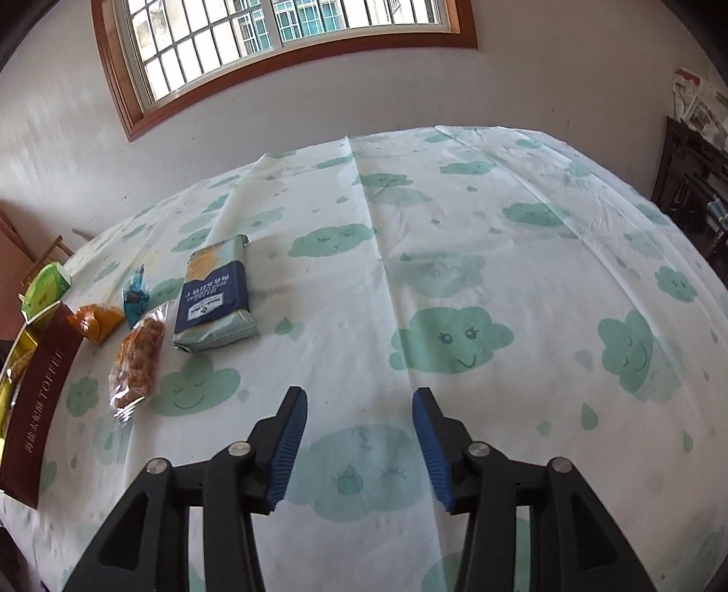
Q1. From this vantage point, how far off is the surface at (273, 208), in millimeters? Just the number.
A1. 307

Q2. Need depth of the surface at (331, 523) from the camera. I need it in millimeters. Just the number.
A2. 91

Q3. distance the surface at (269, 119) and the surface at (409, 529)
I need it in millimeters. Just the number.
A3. 1252

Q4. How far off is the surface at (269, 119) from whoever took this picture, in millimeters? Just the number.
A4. 960

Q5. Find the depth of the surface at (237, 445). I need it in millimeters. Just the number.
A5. 71

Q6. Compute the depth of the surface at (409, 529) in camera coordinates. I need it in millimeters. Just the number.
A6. 85

